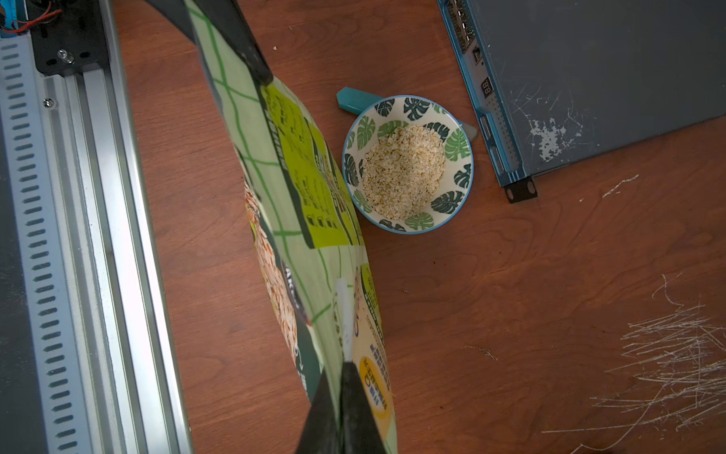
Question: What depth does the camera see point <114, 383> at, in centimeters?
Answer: Approximately 25.7 centimeters.

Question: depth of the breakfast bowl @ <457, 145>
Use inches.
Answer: Its depth is about 10.9 inches.

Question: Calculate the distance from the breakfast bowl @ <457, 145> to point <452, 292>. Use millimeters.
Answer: About 145 millimeters, straight-line.

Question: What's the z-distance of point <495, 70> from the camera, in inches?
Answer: Point <495, 70> sits about 11.4 inches away.

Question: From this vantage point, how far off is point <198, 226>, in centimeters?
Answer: Estimated at 28.1 centimeters.

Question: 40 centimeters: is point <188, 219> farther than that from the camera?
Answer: nope

